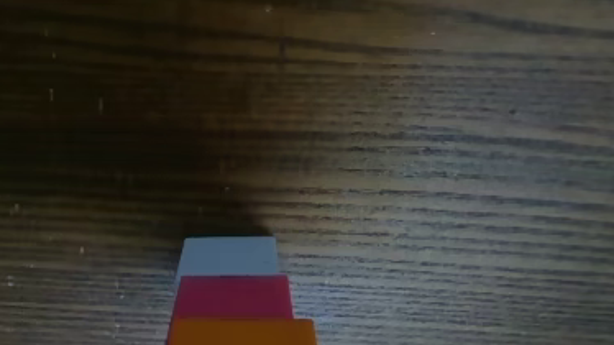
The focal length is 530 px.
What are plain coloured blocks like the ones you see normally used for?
stacking and building
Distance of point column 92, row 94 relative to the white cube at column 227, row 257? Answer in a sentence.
The white cube at column 227, row 257 and point column 92, row 94 sit about 5.5 cm from each other.
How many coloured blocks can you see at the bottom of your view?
I can see three blocks.
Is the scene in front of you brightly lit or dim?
dim, with dark shadows
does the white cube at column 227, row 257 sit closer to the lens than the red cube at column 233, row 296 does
No.
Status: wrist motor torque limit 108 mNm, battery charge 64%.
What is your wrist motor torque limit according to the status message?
108 mNm
